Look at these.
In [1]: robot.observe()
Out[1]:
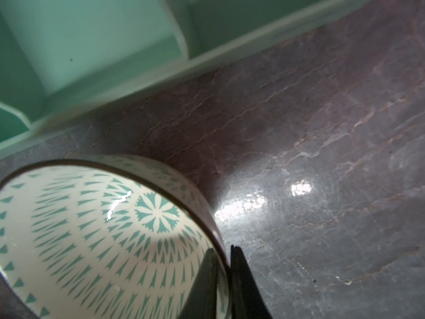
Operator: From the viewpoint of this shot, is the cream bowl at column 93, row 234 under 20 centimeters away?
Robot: yes
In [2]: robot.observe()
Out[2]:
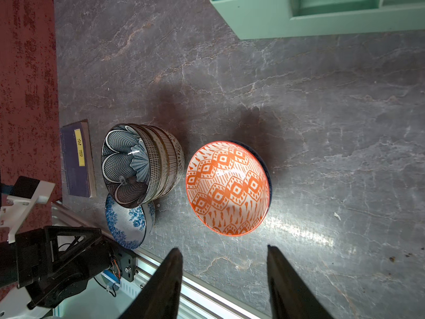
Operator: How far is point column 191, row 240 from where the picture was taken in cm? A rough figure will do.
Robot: The distance between the lens and point column 191, row 240 is 36 centimeters.
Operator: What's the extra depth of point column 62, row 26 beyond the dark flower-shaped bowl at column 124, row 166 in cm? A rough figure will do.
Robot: Along the optical axis, point column 62, row 26 lies beyond the dark flower-shaped bowl at column 124, row 166 by 19 centimeters.
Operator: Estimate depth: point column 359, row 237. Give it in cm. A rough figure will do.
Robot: Judging by eye, point column 359, row 237 is 22 centimeters from the camera.
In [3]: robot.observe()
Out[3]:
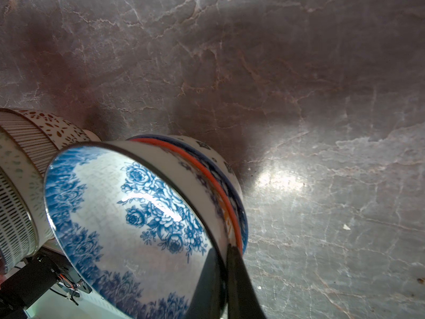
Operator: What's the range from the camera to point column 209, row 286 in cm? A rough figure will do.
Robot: Relative to the camera, point column 209, row 286 sits at a depth of 7 centimeters.
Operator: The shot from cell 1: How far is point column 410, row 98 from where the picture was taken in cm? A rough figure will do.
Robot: The distance from the camera to point column 410, row 98 is 10 centimeters.
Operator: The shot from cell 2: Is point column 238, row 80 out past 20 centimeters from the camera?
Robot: yes
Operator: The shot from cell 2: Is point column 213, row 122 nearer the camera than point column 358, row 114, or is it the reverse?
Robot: Comparing point column 213, row 122 and point column 358, row 114, the smaller distance from the camera belongs to point column 358, row 114.
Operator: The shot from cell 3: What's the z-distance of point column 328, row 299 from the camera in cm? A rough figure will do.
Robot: From the lens, point column 328, row 299 is about 19 centimeters away.
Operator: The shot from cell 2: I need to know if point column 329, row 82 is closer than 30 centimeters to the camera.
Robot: yes
